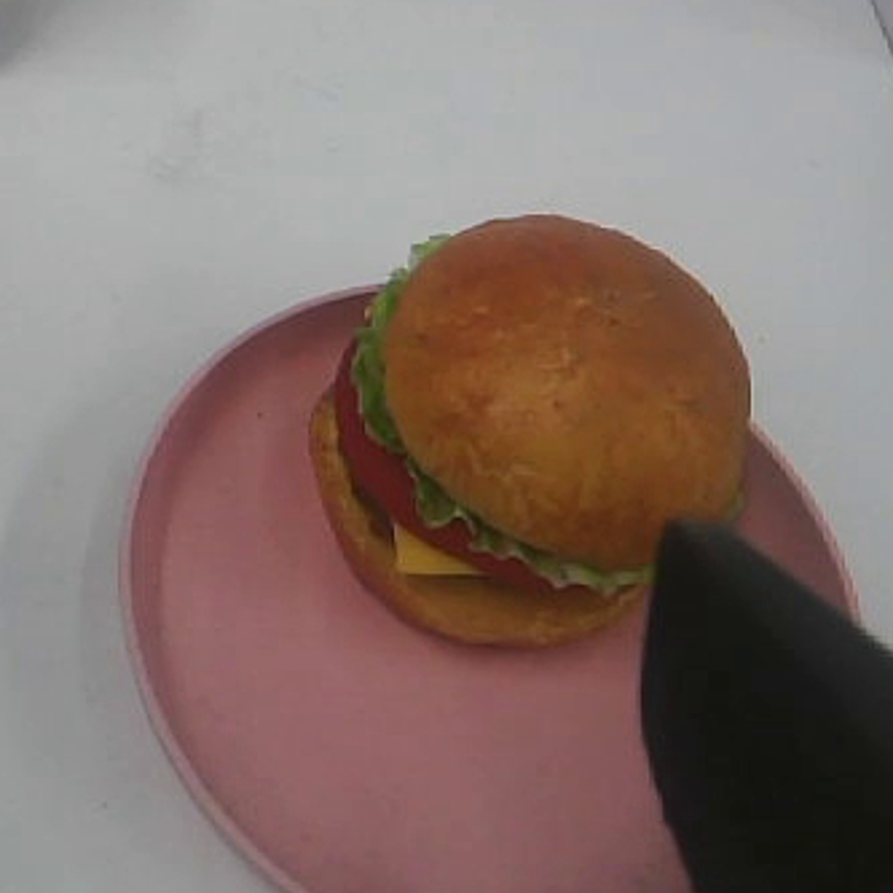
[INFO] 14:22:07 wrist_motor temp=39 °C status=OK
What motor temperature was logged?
The logged wrist motor temperature was 39 °C.

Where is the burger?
On the pink plate

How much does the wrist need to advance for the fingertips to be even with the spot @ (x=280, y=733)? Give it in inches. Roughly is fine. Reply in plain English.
The approach-axis offset between the TCP and the spot @ (x=280, y=733) is 7 inches.

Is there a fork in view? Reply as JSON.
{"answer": "no"}

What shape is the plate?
Round

